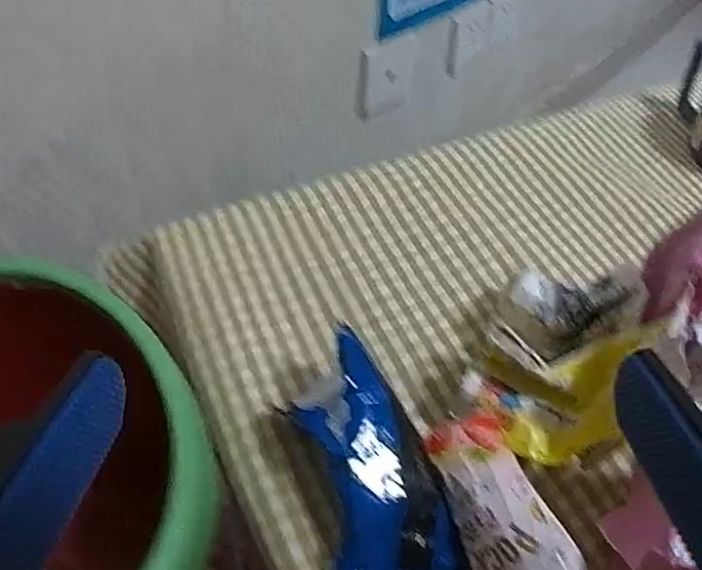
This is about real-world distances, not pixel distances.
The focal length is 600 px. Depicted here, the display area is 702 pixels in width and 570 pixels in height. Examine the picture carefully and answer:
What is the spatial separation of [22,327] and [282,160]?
0.387 meters

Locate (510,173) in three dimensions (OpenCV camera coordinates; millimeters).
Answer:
(115, -79, 417)

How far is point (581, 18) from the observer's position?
104.7 cm

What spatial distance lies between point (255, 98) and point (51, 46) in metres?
0.228

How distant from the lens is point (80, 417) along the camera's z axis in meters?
0.097

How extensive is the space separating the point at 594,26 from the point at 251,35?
0.910 meters

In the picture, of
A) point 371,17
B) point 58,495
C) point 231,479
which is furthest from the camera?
point 371,17

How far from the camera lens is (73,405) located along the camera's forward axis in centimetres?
9.4

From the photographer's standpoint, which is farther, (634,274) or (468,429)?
(634,274)

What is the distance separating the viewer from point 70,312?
12.12 inches

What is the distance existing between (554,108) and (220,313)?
3.387 ft

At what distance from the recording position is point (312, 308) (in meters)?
0.339

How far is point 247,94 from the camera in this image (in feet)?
1.826

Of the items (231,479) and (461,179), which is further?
(461,179)

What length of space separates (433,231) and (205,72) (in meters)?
0.269

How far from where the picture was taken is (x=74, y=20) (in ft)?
1.244

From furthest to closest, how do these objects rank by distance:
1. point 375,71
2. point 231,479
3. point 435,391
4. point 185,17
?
point 375,71
point 185,17
point 435,391
point 231,479

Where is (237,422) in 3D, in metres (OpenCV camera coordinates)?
(-0.056, 0.069, 0.289)

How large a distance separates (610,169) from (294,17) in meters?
0.328

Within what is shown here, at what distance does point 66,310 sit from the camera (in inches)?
12.16

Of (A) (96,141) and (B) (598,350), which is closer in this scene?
(B) (598,350)

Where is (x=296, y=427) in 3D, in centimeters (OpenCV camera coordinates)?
(-2.7, 7.1, 28.9)

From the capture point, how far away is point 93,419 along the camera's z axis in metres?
0.101
